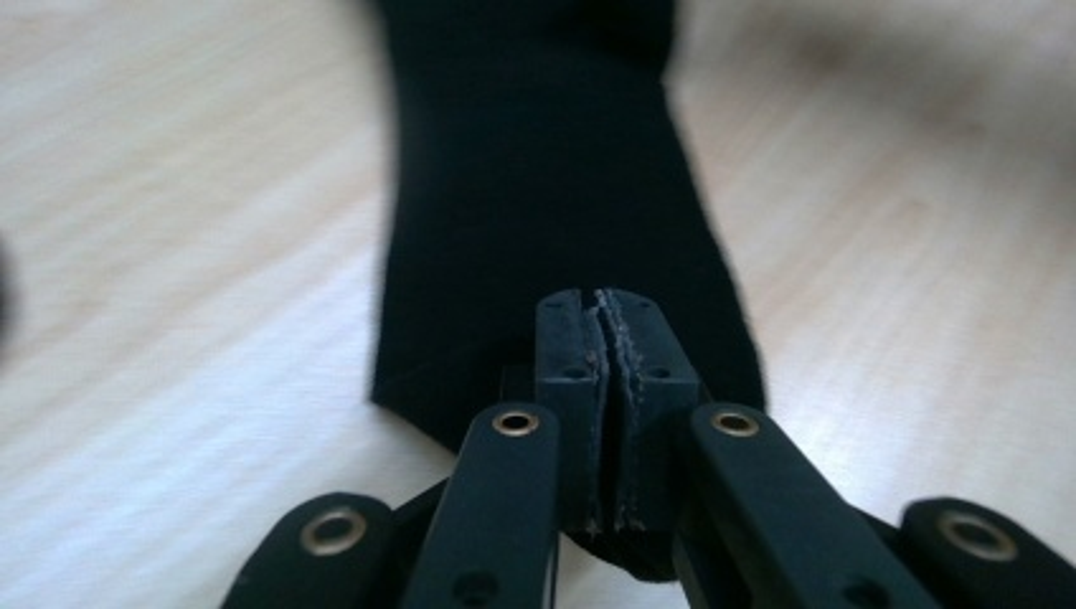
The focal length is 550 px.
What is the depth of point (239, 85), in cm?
15.9
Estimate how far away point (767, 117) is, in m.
0.178
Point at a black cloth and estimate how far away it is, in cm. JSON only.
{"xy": [546, 196], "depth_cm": 14.6}
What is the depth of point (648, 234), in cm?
14.5
